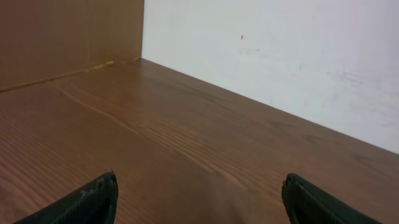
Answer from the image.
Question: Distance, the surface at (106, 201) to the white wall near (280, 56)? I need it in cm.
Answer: 55.6 centimetres

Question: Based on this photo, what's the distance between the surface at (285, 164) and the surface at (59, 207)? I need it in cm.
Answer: 39.6 centimetres

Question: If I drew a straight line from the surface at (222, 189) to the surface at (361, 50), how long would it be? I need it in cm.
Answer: 45.1 centimetres

